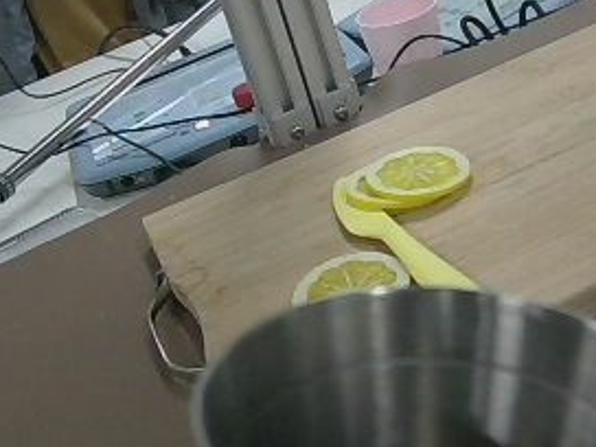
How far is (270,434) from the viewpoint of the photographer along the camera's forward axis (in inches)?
8.58

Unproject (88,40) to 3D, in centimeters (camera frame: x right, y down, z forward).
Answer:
(-28.4, -24.8, 137.8)

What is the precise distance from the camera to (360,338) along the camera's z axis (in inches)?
9.06

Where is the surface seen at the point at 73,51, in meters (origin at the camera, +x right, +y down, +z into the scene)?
(-0.306, -0.235, 1.386)

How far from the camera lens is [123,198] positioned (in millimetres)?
930

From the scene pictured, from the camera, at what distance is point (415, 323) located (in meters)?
0.23

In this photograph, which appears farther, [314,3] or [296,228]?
[314,3]

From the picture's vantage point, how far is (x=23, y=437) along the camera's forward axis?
49.8 centimetres

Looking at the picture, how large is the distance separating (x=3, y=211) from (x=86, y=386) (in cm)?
50.0

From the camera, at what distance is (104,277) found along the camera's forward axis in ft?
1.99

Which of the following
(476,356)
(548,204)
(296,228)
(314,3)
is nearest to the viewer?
(476,356)

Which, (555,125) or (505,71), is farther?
(505,71)

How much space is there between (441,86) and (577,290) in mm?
271

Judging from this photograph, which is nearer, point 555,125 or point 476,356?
point 476,356

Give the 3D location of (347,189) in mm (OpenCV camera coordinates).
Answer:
(27, -19, 553)

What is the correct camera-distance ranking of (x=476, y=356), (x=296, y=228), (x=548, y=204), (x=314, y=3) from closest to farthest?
1. (x=476, y=356)
2. (x=548, y=204)
3. (x=296, y=228)
4. (x=314, y=3)

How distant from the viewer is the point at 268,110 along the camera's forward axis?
662 mm

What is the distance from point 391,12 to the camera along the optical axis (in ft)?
3.02

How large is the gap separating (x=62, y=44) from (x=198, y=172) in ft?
2.55

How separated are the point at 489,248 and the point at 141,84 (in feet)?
2.28

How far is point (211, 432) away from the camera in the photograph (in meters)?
0.20

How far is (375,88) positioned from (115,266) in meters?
0.22
